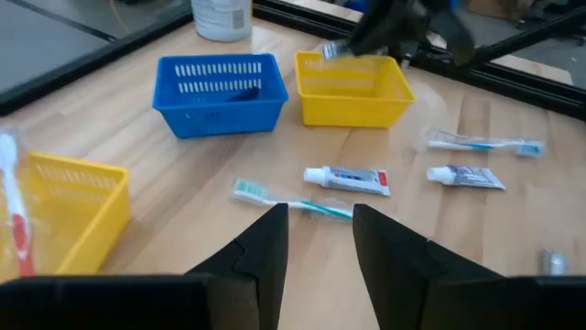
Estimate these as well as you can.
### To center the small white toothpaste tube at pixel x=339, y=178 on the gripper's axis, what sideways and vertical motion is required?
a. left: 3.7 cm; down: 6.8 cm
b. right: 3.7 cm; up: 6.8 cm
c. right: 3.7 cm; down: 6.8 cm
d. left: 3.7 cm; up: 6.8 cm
c. right: 3.7 cm; down: 6.8 cm

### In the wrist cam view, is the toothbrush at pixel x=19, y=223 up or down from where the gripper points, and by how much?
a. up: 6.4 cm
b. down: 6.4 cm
b. down: 6.4 cm

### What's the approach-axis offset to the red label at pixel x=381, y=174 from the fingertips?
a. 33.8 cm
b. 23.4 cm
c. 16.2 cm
b. 23.4 cm

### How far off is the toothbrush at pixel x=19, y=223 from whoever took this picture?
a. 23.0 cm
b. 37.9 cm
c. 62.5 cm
a. 23.0 cm

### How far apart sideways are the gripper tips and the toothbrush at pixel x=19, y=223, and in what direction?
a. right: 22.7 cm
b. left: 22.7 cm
b. left: 22.7 cm

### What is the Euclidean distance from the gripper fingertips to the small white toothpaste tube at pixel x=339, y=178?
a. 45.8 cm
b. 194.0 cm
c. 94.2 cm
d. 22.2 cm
d. 22.2 cm

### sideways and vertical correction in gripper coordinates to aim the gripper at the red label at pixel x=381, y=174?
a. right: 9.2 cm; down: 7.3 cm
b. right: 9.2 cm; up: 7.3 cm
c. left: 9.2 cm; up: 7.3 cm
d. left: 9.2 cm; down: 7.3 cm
a. right: 9.2 cm; down: 7.3 cm

